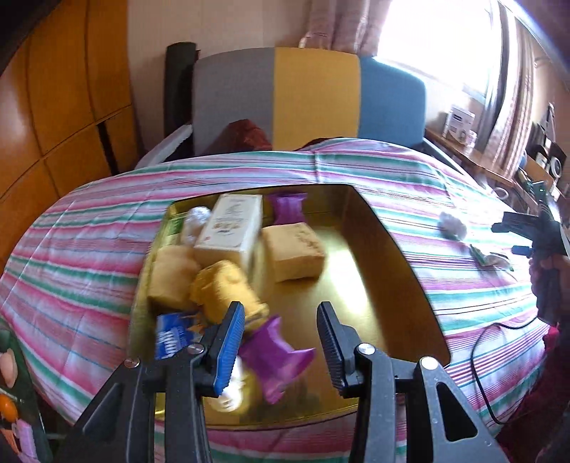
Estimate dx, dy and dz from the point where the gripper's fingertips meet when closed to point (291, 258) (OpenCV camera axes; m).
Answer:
(0.011, -0.025, 0.089)

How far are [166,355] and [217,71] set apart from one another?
1.041 meters

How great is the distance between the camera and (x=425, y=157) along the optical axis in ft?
1.503

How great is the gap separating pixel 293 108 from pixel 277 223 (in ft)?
2.512

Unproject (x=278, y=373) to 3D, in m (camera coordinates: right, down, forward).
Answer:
(-0.001, 0.094, 0.146)

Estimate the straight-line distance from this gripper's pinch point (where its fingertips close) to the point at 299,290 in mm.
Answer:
117

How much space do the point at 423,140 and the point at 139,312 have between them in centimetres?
123.6

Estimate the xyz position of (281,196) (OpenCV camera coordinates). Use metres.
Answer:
(0.001, -0.072, 0.300)

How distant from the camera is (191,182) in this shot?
16.20 inches

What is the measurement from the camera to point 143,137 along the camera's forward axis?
1074 mm

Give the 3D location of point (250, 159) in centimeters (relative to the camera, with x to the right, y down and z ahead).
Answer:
(-6.6, -20.0, 46.3)

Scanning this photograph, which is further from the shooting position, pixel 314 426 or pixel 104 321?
pixel 104 321

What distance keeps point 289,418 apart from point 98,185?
0.701 meters

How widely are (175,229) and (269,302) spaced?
154 mm

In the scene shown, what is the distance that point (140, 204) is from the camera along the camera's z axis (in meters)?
0.370

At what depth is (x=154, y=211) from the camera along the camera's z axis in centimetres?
35.3

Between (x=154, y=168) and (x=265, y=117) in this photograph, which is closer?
(x=154, y=168)

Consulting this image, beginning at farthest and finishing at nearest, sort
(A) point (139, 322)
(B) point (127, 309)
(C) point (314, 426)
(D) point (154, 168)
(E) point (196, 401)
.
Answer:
(D) point (154, 168), (B) point (127, 309), (A) point (139, 322), (C) point (314, 426), (E) point (196, 401)

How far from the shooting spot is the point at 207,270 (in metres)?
0.192

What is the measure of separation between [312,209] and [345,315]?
171mm

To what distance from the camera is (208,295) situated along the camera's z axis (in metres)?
0.172

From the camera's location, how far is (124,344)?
0.186 metres

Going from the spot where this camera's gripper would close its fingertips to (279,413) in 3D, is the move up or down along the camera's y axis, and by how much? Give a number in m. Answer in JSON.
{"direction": "down", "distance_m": 0.109}

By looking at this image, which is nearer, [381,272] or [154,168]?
[381,272]

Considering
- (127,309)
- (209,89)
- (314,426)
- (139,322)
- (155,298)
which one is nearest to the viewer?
(314,426)

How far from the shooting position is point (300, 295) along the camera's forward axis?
0.240 metres

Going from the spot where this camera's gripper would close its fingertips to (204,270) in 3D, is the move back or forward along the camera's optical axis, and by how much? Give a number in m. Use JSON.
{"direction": "forward", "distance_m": 0.063}
